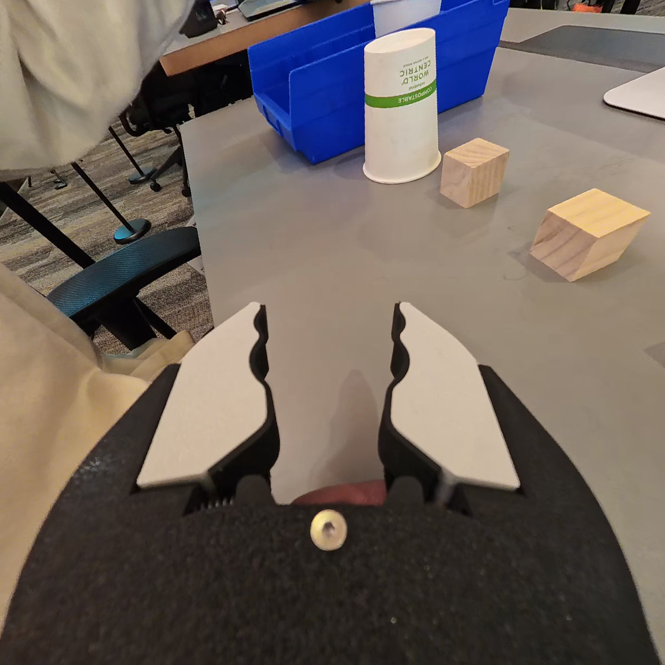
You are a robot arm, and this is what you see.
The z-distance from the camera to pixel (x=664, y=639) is 4 in.
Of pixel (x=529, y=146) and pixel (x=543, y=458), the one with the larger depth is pixel (x=529, y=146).
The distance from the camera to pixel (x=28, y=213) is 20 in.
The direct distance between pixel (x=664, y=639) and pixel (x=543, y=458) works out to 5 in.
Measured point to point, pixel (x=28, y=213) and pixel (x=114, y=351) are 38 in apart.
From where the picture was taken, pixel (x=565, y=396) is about 7 in away.
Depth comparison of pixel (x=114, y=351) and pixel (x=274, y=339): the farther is pixel (x=114, y=351).
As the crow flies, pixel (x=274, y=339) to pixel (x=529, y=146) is 13 in.
